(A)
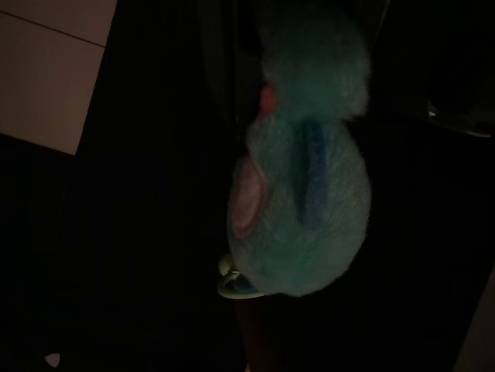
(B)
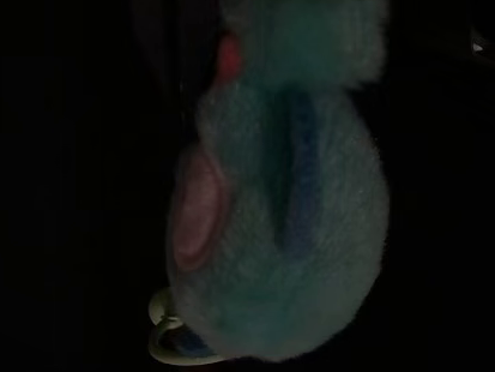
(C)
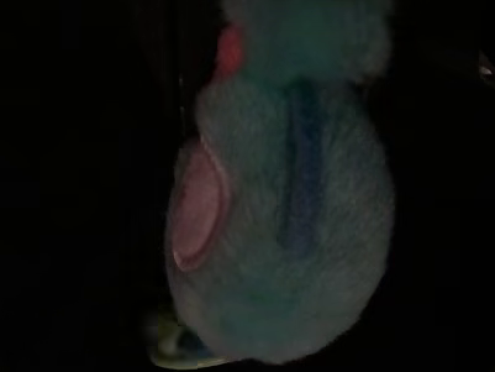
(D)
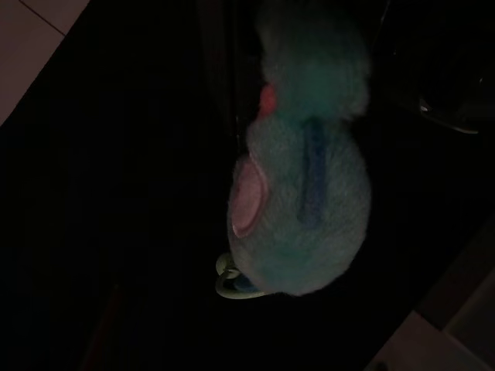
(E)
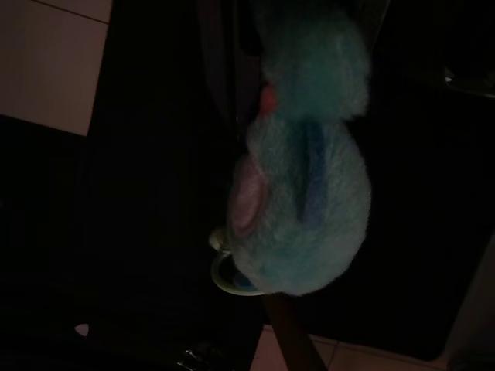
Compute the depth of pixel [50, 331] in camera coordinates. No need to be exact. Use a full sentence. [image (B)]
Pixel [50, 331] lies at roughly 72 cm from the camera.

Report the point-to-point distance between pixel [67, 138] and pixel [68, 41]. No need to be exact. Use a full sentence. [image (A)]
The actual distance between pixel [67, 138] and pixel [68, 41] is close to 20 cm.

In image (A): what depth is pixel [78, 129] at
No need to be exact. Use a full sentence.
Pixel [78, 129] sits 67 cm from the camera.

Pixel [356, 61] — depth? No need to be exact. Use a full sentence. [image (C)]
Pixel [356, 61] appears at a camera distance of 7 cm.

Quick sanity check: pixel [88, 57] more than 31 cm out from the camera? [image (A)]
yep

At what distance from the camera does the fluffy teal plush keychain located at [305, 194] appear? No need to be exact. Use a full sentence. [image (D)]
The distance from the camera to the fluffy teal plush keychain located at [305, 194] is 6 cm.

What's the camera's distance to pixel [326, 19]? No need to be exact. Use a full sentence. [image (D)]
Pixel [326, 19] has a depth from the camera of 7 cm.

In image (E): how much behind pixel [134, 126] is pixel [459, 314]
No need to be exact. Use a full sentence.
Pixel [459, 314] is more remote from the camera than pixel [134, 126] by 18 cm.

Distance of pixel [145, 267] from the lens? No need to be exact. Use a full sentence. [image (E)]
The distance between the lens and pixel [145, 267] is 74 cm.

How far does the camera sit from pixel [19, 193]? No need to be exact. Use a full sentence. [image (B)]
Measured from the camera, pixel [19, 193] is 67 cm away.

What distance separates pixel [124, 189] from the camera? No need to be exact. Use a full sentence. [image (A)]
The camera sees pixel [124, 189] at a depth of 70 cm.

